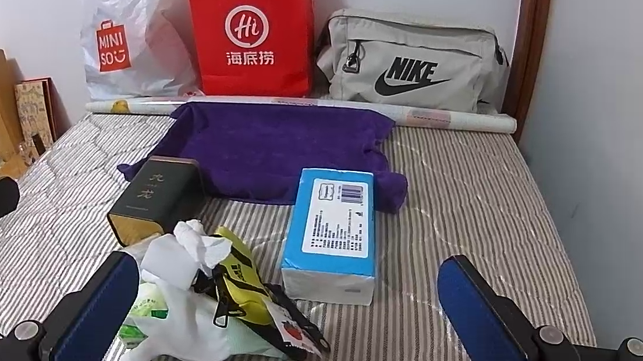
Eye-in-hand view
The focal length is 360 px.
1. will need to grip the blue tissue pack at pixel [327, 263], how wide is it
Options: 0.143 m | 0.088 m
0.088 m
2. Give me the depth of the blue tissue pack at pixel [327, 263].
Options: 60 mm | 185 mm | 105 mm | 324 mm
324 mm
